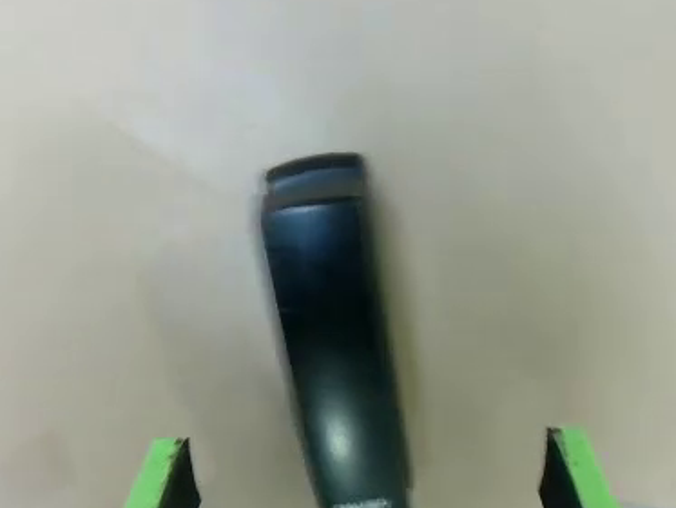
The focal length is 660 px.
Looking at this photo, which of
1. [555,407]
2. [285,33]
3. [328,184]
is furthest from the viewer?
[555,407]

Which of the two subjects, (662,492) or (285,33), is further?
(662,492)

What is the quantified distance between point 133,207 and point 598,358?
170 mm

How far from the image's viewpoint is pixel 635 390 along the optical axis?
22.2cm

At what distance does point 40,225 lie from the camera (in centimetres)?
21.4

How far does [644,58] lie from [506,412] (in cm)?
13.3

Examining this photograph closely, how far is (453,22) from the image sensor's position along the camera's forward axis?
201mm

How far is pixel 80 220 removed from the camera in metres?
0.213

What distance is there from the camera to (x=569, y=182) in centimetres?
20.9

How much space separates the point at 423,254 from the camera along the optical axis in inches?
8.42

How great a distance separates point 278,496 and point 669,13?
0.732 feet

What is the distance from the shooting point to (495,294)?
21.6 cm

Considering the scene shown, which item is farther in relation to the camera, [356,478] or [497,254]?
[497,254]

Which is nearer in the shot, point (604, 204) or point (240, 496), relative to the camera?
point (604, 204)

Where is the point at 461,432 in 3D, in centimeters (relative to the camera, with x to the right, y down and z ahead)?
(4.4, 6.3, 22.5)

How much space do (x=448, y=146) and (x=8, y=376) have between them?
18.0 cm

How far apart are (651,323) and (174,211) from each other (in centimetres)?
17.1

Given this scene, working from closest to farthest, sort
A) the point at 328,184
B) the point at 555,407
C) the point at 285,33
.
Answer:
the point at 328,184 < the point at 285,33 < the point at 555,407

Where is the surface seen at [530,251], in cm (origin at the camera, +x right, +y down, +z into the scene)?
(6.4, -0.1, 21.3)

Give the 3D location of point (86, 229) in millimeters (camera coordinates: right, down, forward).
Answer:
(-86, -8, 214)

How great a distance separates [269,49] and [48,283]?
0.112m

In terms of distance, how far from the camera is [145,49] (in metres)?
0.203

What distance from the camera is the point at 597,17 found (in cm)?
19.9
